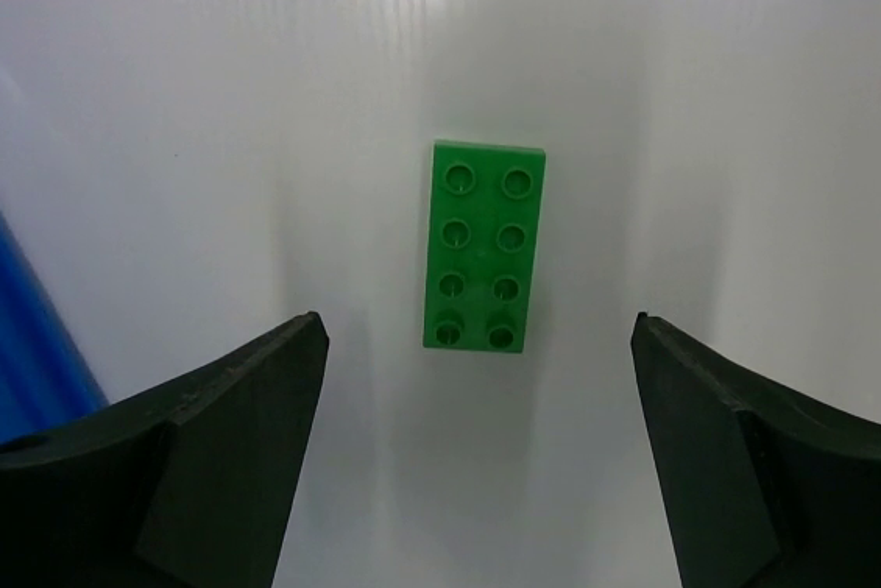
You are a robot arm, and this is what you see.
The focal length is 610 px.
Operator: What would the green lego near (x=485, y=247) measure tip to tip?
Robot: About 6.2 centimeters.
Operator: Find the true width of the green lego near (x=485, y=247).
Robot: About 3.1 centimeters.
Operator: What's the as-the-crow-flies distance from the blue tray near (x=28, y=348) to the white table near (x=749, y=67)?
Robot: About 22.9 centimeters.
Operator: Along the viewing direction, how far away is the blue tray near (x=28, y=348)?
Robot: About 18.4 centimeters.
